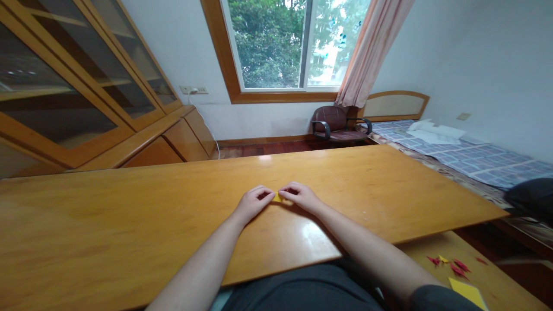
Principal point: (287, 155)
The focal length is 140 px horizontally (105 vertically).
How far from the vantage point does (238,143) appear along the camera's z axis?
78.88 inches

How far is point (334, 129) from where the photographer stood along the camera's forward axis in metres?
1.78

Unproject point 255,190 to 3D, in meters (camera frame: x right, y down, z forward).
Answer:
(-0.093, 0.133, 0.387)

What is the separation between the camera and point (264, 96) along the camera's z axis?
5.182 ft

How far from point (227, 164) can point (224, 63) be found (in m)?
1.40

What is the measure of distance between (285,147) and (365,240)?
168.6 centimetres

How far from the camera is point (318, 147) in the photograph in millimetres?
1965

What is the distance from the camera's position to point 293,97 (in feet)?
5.42

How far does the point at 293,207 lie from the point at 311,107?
70.29 inches

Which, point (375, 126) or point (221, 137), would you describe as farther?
point (221, 137)

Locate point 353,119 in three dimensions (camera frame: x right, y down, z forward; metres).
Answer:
(0.886, -0.644, 1.807)

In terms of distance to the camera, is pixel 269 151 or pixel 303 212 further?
pixel 269 151

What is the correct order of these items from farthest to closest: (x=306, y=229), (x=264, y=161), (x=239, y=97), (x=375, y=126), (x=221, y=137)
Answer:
1. (x=221, y=137)
2. (x=375, y=126)
3. (x=239, y=97)
4. (x=264, y=161)
5. (x=306, y=229)

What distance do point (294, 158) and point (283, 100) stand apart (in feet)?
4.48

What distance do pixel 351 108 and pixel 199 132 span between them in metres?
1.85

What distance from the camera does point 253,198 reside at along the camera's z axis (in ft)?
1.19

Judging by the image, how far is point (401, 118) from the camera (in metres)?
1.98

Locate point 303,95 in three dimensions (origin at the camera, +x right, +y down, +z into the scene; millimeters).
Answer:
(193, -962, 1620)

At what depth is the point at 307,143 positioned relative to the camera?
79.06 inches

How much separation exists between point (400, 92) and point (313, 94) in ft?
3.54

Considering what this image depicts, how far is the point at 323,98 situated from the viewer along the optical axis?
66.58 inches

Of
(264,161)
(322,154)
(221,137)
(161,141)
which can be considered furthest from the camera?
(221,137)
